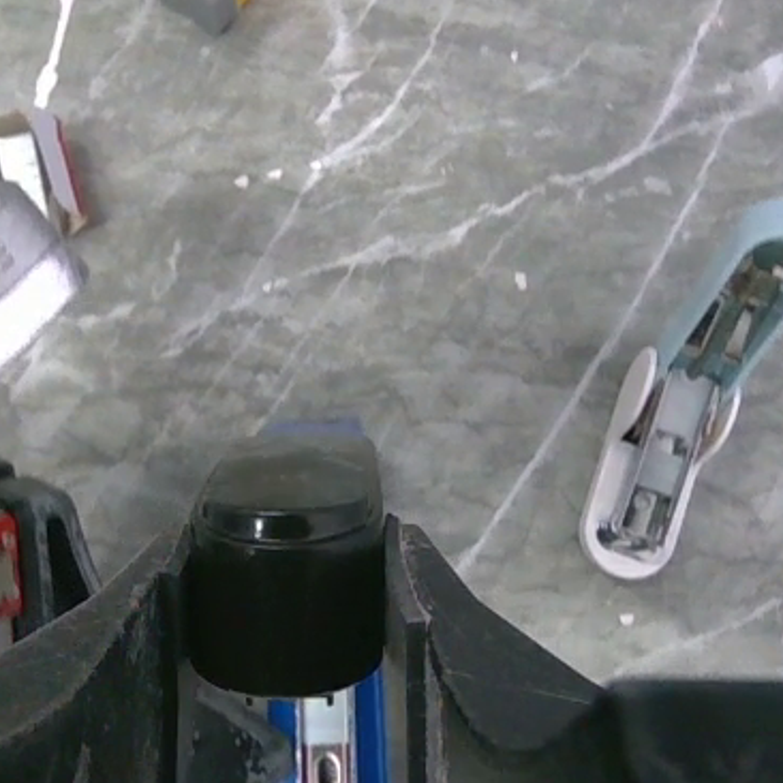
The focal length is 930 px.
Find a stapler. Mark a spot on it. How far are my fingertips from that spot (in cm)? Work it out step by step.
Where the fingertips would meet: at (295, 553), depth ≈ 14.9 cm
Stapler: at (771, 264), depth ≈ 22.7 cm
Forward = object depth − fingertip depth = 22.7 − 14.9 = 7.8 cm
Right of the fingertips ≈ 11.4 cm
Down from the fingertips ≈ -6.1 cm
Straight-line distance = √(forward² + right² + down²) = √(7.8² + 11.4² + (-6.1)²) = 15.1 cm
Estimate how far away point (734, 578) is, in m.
0.279
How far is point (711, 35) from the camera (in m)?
0.302
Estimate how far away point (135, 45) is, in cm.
30.2
